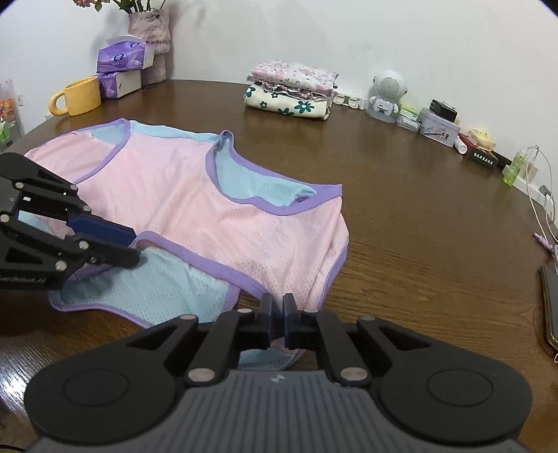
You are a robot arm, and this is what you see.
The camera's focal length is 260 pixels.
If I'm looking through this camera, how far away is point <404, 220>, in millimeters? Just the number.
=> 283
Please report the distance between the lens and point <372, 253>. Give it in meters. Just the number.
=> 0.238
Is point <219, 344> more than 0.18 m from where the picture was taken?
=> no
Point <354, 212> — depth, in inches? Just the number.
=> 10.9
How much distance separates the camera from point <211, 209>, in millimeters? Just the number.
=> 243
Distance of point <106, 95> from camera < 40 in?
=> yes
